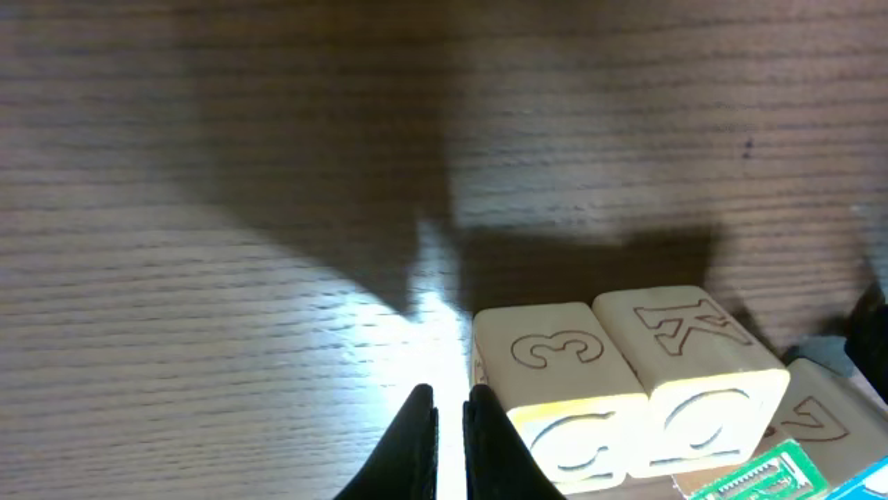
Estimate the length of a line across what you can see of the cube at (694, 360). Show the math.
Actual size ≈ 4.1 cm
Endpoints: (679, 287), (718, 466)
Size in the image = √((718 - 679)² + (466 - 287)²) = 183 px
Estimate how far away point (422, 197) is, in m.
0.09
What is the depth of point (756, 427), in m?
0.10
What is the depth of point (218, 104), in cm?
7.9
